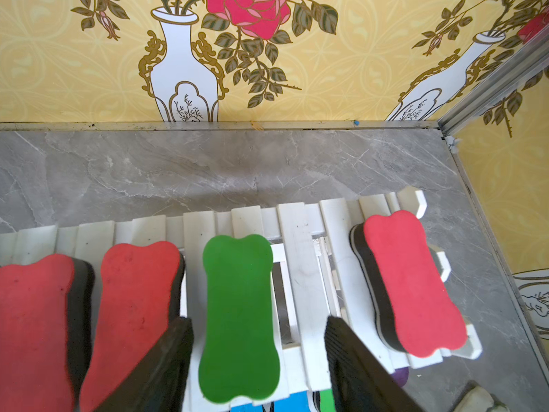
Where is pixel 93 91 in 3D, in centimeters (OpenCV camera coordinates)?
(-34.7, -20.5, 40.3)

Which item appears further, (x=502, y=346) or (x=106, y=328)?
(x=502, y=346)

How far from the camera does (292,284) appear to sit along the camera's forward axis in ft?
0.47

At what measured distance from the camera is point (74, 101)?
0.41m

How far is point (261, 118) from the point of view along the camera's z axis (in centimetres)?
54.7

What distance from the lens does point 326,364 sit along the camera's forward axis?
0.441 feet

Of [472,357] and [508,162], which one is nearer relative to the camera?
[472,357]

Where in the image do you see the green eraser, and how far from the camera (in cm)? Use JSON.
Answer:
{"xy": [239, 317], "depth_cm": 11.5}

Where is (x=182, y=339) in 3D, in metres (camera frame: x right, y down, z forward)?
(-0.035, 0.047, 0.084)

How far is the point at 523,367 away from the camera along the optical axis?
1.479 ft

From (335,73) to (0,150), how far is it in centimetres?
67.2

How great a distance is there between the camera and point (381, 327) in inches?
5.30

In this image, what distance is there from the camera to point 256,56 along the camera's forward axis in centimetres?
40.3

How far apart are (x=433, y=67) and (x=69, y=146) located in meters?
0.76

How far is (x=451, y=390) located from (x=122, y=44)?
75.5 cm

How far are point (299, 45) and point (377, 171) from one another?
0.30 metres

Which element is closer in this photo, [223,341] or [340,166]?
[223,341]

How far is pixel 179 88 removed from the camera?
43.3 cm
